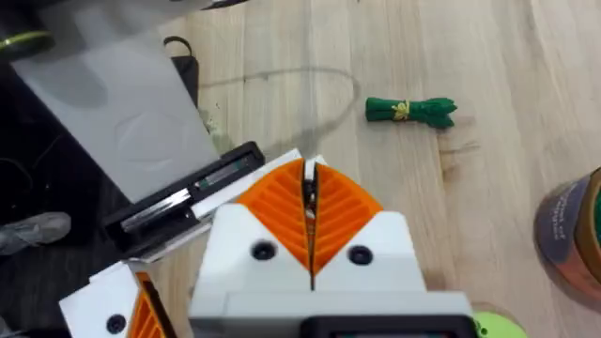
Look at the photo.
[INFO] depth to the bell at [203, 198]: not in this picture
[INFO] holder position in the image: [188, 188]
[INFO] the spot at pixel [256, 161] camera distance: 20.6 centimetres
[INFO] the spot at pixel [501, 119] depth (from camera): 39.5 centimetres
